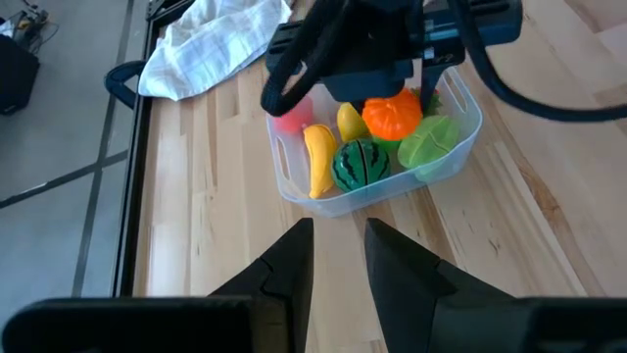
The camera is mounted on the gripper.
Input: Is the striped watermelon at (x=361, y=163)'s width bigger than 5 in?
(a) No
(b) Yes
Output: a
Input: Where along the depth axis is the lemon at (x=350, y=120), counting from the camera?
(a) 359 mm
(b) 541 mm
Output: a
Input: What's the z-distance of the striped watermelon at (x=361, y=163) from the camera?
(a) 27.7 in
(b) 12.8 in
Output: b
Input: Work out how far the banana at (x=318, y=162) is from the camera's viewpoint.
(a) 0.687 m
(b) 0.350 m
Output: b
